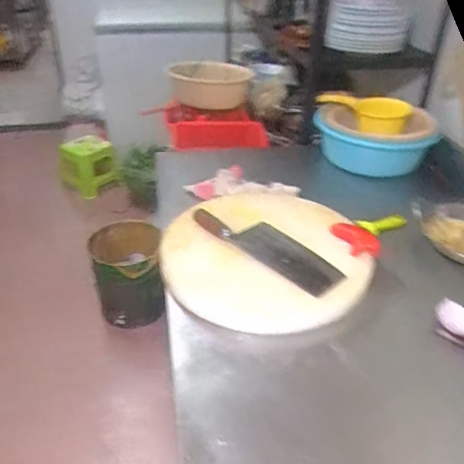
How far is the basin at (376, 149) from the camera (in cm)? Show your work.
Edges: (314, 126), (440, 132)
Actual size ≈ 37.0 cm
Size in the image = sqrt((440 - 314)^2 + (132 - 126)^2) = 126 px
Focal length ≈ 490 px
Depth = focal length * actual size / size in the image = 490 * 37.0 / 126 = 143.9 cm
